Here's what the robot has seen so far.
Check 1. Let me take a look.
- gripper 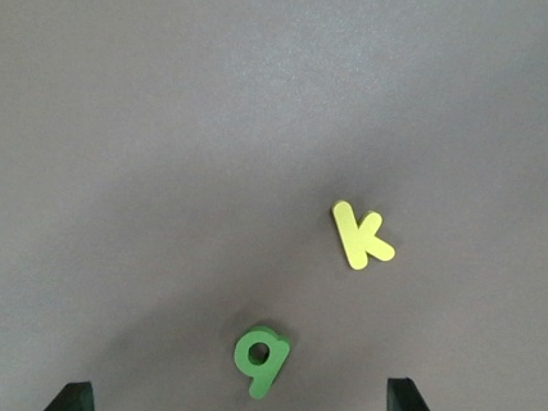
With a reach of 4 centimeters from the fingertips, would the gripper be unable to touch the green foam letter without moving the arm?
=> Yep
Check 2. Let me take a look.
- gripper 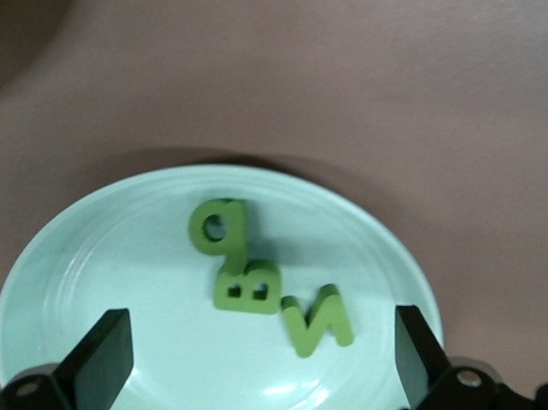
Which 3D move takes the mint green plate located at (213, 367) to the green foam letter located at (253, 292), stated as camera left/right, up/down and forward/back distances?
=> Right: 2.3 centimeters, then up: 4.6 centimeters, then back: 2.2 centimeters
